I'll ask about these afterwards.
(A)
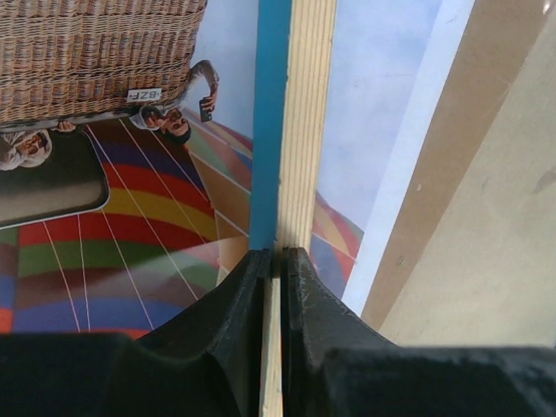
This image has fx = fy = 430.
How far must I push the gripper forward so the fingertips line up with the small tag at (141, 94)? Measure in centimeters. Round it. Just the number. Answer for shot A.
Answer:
2
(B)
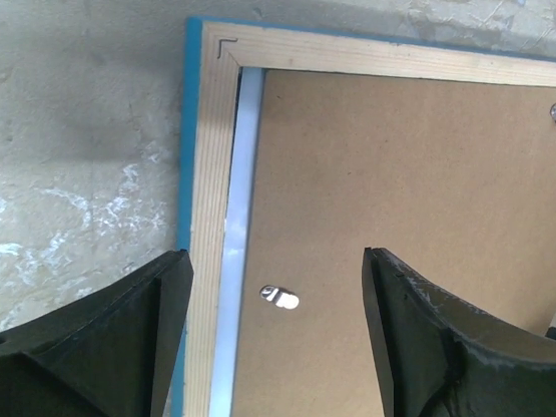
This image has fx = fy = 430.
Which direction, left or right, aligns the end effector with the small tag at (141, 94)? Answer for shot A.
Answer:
left
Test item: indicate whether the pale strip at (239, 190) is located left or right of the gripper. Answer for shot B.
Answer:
left
